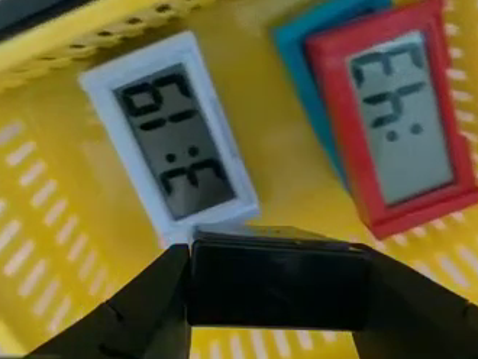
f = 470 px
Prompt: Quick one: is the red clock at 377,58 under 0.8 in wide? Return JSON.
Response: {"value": false}

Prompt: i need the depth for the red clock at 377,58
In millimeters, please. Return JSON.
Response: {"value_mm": 126}

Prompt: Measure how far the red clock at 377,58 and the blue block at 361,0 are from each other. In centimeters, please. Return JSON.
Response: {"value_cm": 1.8}

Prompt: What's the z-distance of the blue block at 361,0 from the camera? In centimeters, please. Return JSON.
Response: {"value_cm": 13.1}

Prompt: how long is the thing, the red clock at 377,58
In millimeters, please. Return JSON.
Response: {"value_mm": 61}

